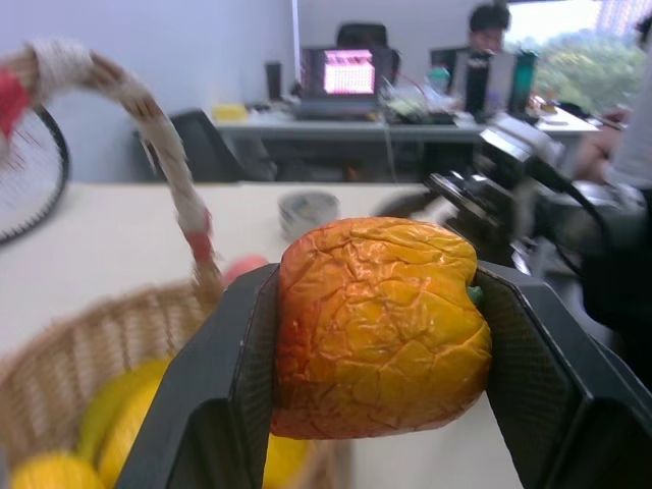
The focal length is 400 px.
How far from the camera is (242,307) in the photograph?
0.076 m

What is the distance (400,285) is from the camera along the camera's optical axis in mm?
82

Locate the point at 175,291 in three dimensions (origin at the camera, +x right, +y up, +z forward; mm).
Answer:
(-105, -32, 284)

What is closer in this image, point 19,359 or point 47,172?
point 19,359

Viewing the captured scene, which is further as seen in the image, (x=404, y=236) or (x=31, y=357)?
(x=31, y=357)

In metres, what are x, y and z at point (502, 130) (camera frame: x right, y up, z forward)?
(0.124, 0.081, 0.279)

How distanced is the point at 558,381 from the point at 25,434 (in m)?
0.282

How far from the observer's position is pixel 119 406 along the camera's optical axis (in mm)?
265

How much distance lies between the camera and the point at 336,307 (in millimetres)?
81

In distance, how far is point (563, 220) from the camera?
1.001ft

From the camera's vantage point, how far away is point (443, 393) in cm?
7.6

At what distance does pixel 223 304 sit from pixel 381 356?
3.2 cm

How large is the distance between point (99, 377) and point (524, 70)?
140.5cm

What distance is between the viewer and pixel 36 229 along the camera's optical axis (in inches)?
25.74

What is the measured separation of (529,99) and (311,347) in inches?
58.23

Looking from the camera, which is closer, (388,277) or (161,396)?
(161,396)

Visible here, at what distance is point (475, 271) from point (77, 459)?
0.247m

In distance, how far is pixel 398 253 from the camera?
88 millimetres

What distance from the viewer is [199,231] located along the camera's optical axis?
256 millimetres

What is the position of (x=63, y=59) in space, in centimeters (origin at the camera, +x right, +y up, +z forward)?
(-9.8, 7.1, 15.0)

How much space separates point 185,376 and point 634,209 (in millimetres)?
349

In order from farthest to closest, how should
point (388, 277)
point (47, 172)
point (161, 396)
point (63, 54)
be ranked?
point (47, 172), point (63, 54), point (388, 277), point (161, 396)

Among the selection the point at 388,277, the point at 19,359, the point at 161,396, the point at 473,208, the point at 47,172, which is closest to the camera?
the point at 161,396
